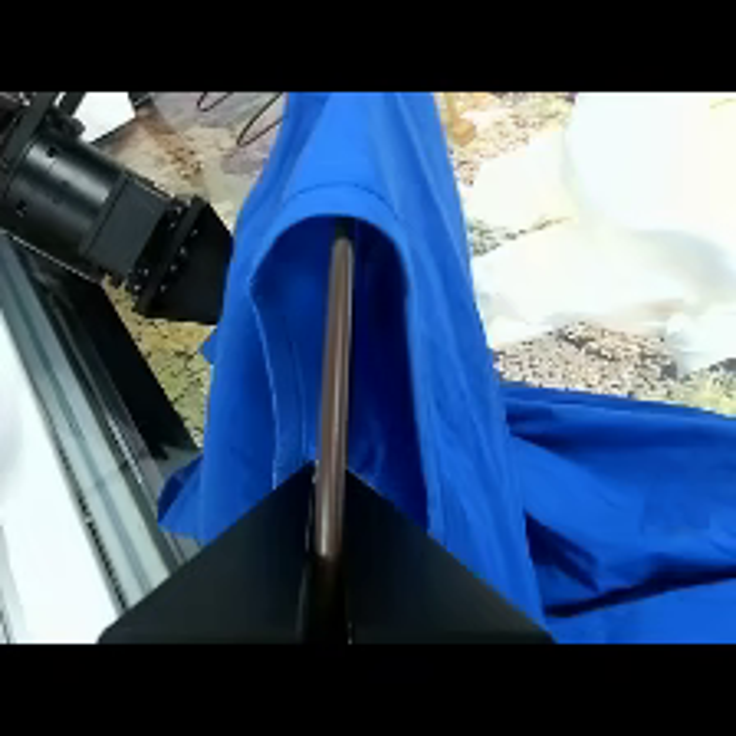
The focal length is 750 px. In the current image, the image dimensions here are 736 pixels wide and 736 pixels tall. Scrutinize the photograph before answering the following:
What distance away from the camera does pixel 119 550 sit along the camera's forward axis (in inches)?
21.92

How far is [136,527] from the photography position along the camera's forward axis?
565mm

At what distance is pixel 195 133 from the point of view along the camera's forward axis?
0.92 meters

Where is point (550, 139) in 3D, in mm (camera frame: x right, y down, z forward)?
(208, -242, 680)

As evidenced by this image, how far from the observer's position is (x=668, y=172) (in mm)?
566

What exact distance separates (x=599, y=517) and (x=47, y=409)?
48.5cm

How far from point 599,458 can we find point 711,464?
0.06m

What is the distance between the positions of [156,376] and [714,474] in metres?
0.44

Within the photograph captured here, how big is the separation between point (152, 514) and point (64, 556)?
0.08 metres

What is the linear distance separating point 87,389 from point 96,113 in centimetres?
48.1

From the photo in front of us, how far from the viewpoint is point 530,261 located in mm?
597

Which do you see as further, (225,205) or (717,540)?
(225,205)

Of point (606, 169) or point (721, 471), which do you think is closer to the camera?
point (721, 471)

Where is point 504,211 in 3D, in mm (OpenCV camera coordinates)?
(158, -168, 644)

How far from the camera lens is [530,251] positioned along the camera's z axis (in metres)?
0.60

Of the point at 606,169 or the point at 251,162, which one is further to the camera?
the point at 251,162

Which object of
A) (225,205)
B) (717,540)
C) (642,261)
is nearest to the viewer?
(717,540)

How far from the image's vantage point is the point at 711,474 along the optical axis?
415 mm

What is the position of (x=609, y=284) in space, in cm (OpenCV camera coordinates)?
(21.3, -9.1, 55.4)

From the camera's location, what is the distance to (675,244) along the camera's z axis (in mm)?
534

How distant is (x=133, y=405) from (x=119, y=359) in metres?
0.07

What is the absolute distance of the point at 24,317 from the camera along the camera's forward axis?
792mm

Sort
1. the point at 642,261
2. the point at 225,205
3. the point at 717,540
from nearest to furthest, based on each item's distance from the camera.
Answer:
1. the point at 717,540
2. the point at 642,261
3. the point at 225,205
